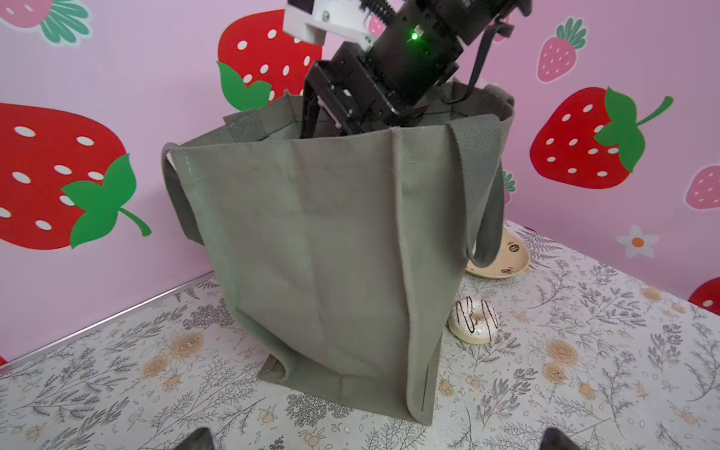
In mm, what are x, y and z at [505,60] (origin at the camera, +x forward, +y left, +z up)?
(650, -287, 298)

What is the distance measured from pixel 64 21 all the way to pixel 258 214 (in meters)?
0.312

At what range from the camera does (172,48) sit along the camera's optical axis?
0.455 meters

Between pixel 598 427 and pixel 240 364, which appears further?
pixel 240 364

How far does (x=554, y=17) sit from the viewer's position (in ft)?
1.863

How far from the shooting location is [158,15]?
432mm

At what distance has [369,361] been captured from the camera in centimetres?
34.7

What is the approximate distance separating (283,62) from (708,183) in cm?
67.8

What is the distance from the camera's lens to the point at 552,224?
667mm

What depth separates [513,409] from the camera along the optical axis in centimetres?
35.3

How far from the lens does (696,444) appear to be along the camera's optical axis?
1.019 feet

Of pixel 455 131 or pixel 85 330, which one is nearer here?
pixel 455 131

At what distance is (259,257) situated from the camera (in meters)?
0.315

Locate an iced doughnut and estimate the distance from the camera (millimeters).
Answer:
(474, 320), 425 millimeters

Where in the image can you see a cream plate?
(507, 259)

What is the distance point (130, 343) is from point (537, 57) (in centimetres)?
78.9

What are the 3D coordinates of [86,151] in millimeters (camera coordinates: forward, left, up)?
(435, 333, 82)

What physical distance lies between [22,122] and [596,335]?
2.446 ft

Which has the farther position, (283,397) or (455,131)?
(283,397)
